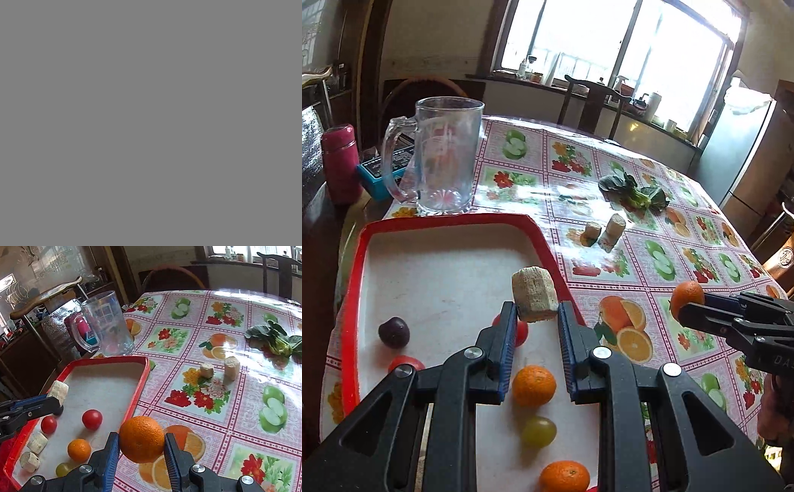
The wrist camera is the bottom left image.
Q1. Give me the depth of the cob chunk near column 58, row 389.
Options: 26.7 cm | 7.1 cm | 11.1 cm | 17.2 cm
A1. 17.2 cm

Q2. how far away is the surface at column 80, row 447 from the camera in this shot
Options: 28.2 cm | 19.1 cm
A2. 19.1 cm

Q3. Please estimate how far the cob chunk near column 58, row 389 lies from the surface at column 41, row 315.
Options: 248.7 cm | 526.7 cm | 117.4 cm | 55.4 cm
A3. 117.4 cm

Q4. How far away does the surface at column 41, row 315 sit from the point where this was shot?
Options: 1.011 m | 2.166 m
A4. 1.011 m

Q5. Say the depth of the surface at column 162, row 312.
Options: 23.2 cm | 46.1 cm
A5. 46.1 cm

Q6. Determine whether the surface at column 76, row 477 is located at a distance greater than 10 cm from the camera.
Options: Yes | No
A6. No

